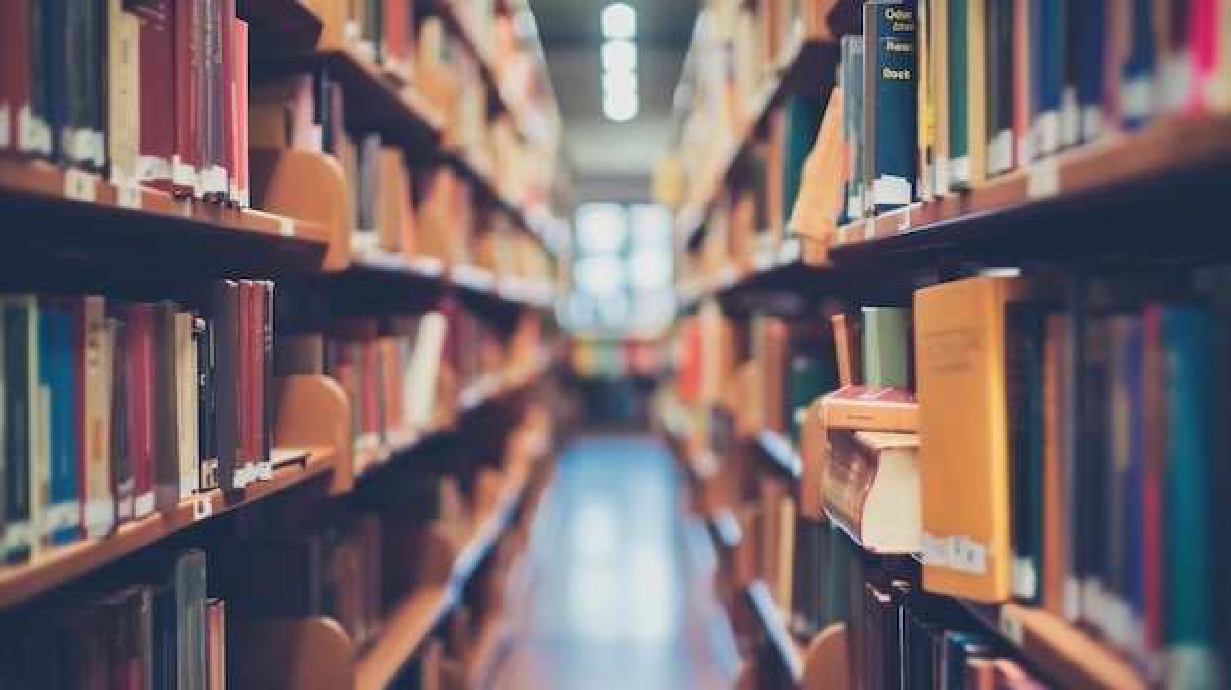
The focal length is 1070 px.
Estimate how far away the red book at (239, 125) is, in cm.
156.2
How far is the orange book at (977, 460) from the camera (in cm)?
119.6
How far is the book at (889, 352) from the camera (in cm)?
171.1
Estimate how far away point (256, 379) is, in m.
1.616
